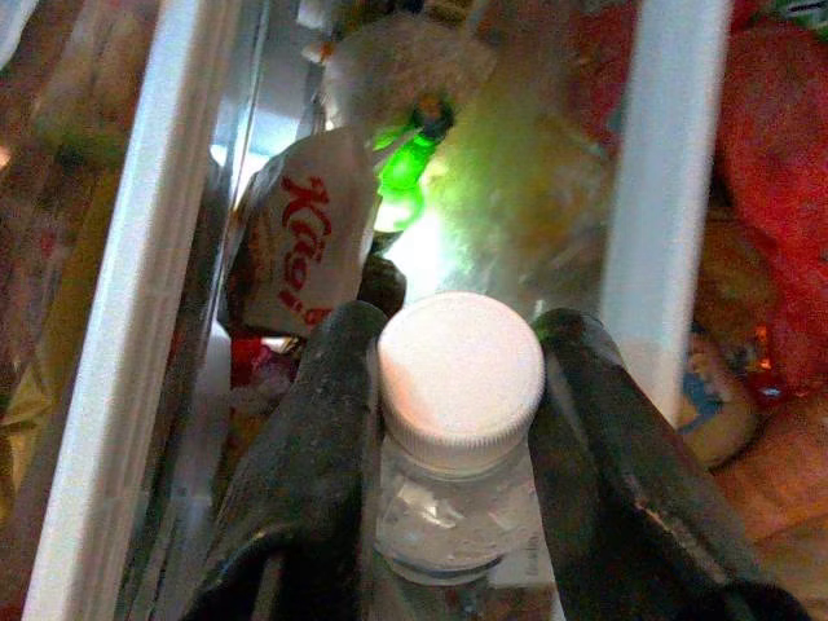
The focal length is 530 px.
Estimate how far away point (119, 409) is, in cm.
13.1
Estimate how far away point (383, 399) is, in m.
0.08
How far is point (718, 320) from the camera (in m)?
0.28
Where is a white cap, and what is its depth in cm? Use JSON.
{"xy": [461, 359], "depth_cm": 8.3}
